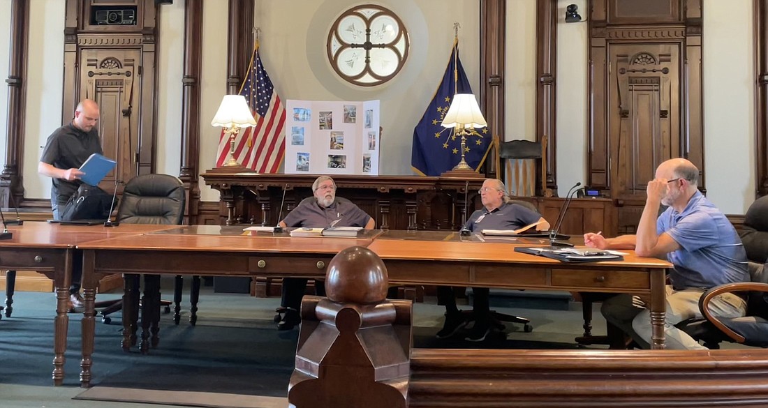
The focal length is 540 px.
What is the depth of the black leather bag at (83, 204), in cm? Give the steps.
Edges: (66, 202), (112, 202)
Real span parallel to the image plane ~ 31.1 cm
Apparent span = 112 - 66 = 46 px
Depth = focal length * real span / apparent span = 540 * 31.1 / 46 = 365.1 cm
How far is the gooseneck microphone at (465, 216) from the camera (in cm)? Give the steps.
Edges: (466, 180), (466, 234)
Real span parallel to the image plane ~ 32.5 cm
Apparent span = 234 - 180 = 54 px
Depth = focal length * real span / apparent span = 540 * 32.5 / 54 = 325.0 cm
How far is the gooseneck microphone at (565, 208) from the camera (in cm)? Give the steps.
Edges: (576, 183), (561, 245)
Real span parallel to the image plane ~ 30.5 cm
Apparent span = sqrt((576 - 561)**2 + (245 - 183)**2) = 64 px
Depth = focal length * real span / apparent span = 540 * 30.5 / 64 = 257.3 cm
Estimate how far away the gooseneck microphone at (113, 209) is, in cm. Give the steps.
Edges: (118, 180), (109, 226)
Real span parallel to the image plane ~ 28.0 cm
Apparent span = sqrt((118 - 109)**2 + (226 - 180)**2) = 47 px
Depth = focal length * real span / apparent span = 540 * 28.0 / 47 = 321.7 cm
